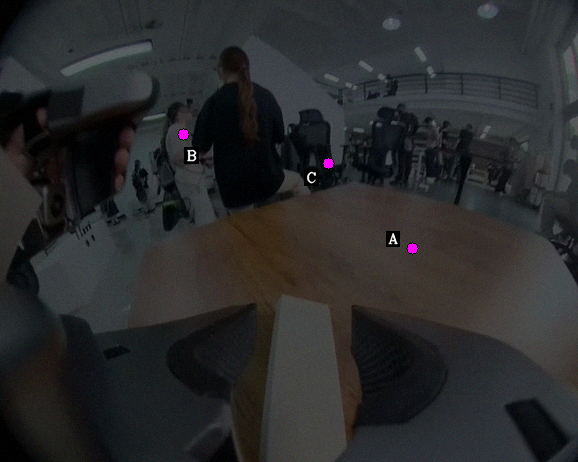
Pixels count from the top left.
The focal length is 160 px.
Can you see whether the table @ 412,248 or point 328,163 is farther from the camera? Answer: point 328,163
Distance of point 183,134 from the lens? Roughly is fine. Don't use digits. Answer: forty-five inches
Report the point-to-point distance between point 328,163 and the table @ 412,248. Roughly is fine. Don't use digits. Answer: sixty-nine inches
